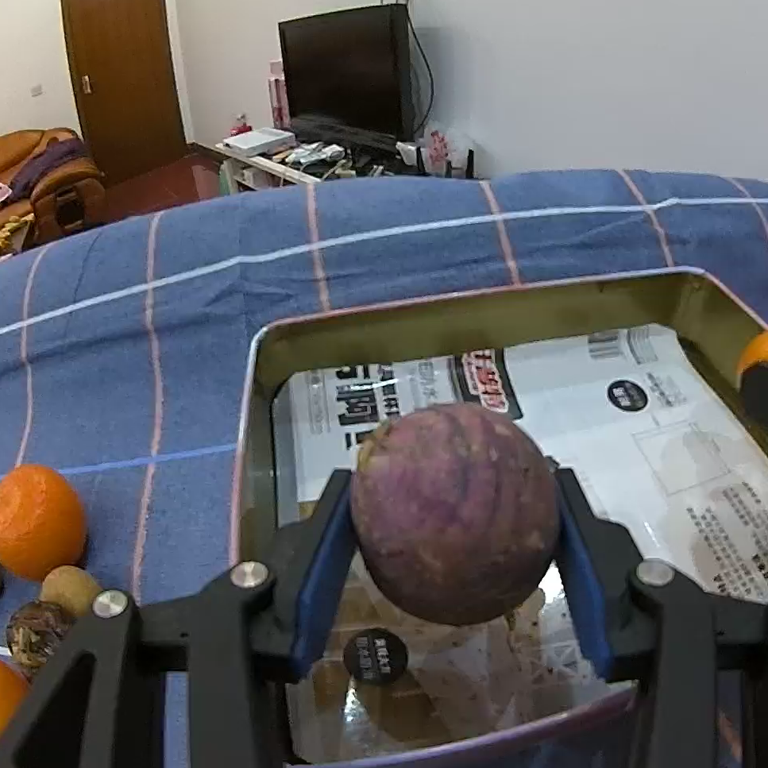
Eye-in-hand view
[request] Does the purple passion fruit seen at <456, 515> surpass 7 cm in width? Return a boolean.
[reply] false
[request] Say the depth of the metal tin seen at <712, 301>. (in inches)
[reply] 7.9 in
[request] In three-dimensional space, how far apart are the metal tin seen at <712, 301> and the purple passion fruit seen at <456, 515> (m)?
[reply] 0.177 m
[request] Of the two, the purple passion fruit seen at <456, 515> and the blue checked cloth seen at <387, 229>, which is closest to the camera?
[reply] the purple passion fruit
